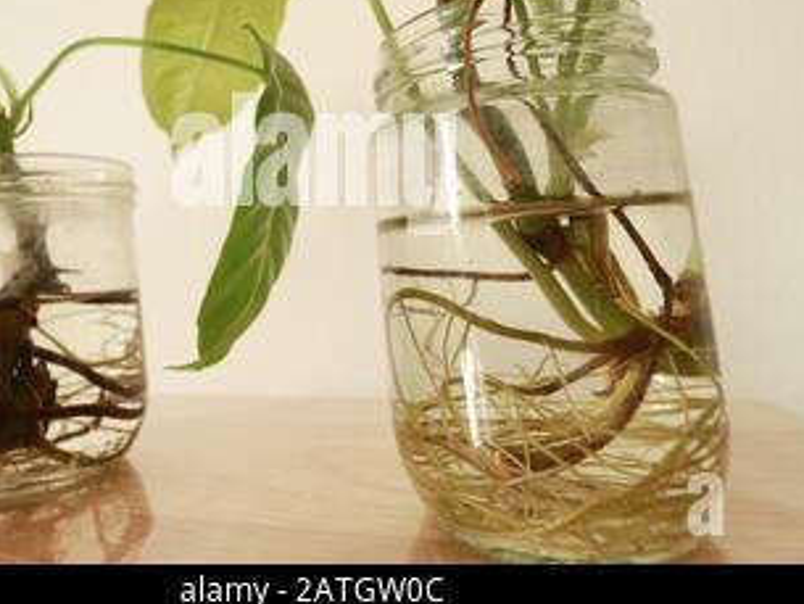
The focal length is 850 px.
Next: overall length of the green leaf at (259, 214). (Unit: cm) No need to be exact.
It comes to about 8 cm.

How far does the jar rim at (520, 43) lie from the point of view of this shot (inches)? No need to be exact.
8 in.

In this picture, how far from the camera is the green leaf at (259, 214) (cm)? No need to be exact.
Its depth is about 22 cm.

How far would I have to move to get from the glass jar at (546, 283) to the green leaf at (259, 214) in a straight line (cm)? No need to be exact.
7 cm or so.

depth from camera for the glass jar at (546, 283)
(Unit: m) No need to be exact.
The depth is 0.20 m.

